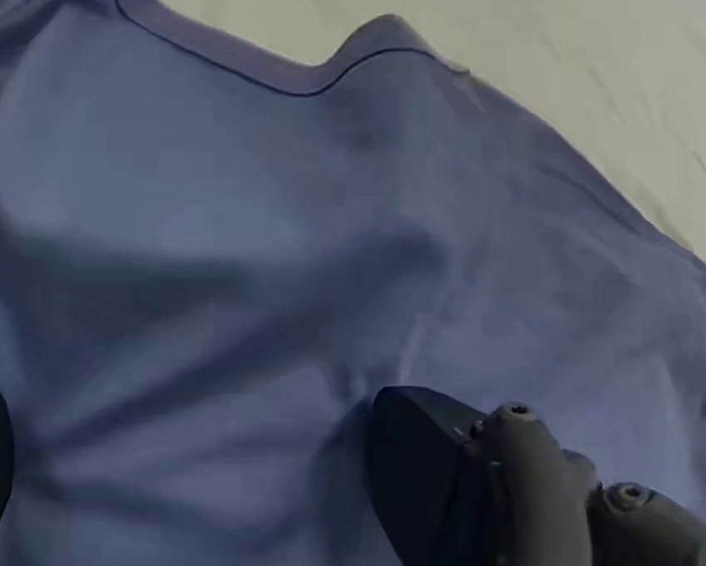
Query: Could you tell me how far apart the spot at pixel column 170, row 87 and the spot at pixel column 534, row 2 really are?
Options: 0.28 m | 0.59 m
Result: 0.28 m
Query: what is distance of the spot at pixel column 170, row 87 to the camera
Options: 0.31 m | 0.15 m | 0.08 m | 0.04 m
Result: 0.15 m
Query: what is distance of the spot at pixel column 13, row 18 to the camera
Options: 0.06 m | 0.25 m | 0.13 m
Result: 0.13 m
